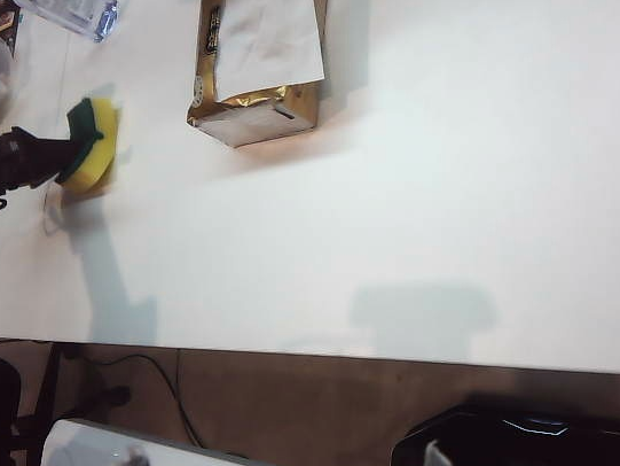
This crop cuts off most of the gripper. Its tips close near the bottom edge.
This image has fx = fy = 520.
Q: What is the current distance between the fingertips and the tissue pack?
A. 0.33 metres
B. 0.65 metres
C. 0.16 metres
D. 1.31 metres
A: A
